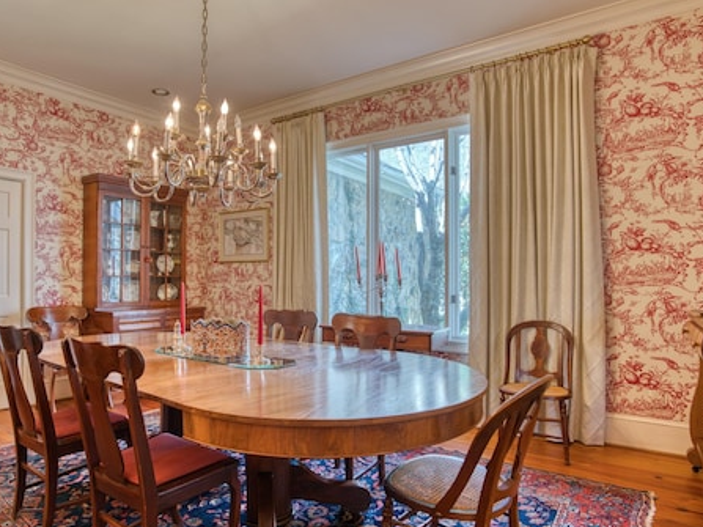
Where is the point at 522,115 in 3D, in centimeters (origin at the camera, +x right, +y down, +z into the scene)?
(119, -103, 353)

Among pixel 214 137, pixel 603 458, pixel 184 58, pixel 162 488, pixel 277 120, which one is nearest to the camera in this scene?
pixel 162 488

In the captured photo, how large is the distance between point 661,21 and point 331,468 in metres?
3.41

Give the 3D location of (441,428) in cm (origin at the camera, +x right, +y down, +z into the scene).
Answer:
(26, 50, 144)

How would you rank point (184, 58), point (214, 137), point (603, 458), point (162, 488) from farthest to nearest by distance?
point (184, 58) → point (603, 458) → point (214, 137) → point (162, 488)

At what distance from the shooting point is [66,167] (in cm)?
414

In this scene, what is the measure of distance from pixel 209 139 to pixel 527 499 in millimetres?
2396

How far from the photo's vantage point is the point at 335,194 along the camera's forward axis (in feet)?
14.9

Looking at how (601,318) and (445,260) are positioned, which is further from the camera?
(445,260)

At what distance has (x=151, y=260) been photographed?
15.4 ft

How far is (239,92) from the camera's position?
14.5 ft

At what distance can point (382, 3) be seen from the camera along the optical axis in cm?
309

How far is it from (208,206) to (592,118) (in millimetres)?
3769

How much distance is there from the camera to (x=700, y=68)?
3.13 metres

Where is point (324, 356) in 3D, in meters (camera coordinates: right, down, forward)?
(-0.14, 0.46, 2.34)

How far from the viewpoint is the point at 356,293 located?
4.39 metres

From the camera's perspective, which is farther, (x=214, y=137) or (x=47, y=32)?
(x=47, y=32)

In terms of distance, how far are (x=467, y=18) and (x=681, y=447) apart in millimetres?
3047

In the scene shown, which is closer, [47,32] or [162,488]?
[162,488]

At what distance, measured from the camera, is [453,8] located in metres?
3.20

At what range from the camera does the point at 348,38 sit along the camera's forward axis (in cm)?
352

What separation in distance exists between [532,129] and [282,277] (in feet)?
8.01

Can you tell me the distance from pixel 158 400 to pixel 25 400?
2.90 feet
